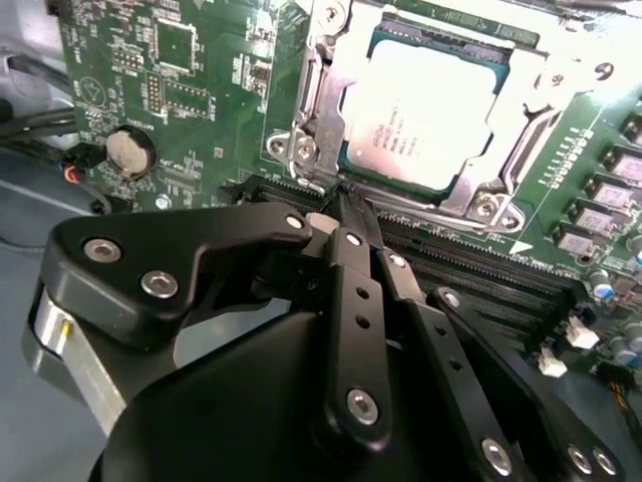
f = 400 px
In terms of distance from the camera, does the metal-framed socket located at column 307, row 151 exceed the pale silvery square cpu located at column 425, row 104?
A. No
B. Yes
B.
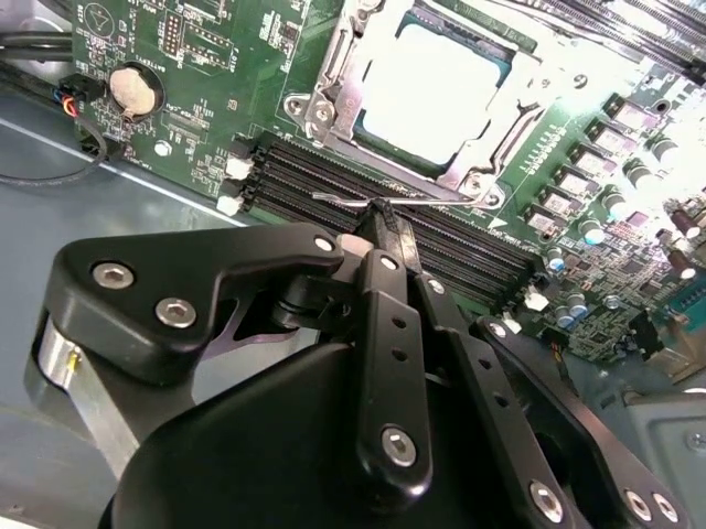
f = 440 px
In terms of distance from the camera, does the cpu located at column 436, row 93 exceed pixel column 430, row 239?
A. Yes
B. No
B.
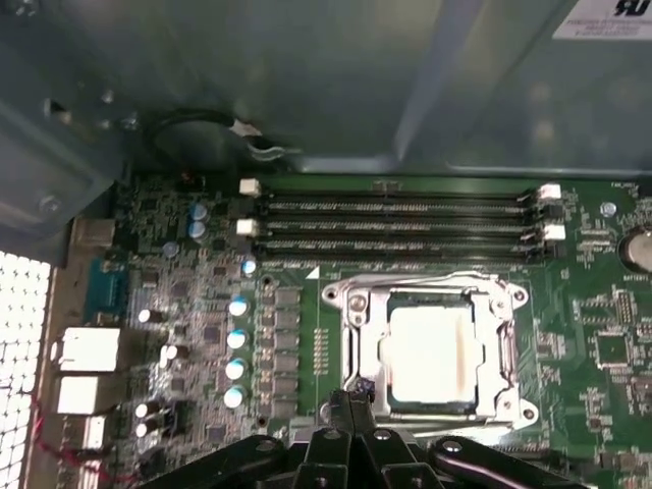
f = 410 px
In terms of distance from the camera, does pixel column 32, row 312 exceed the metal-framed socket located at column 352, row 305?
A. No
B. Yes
A.
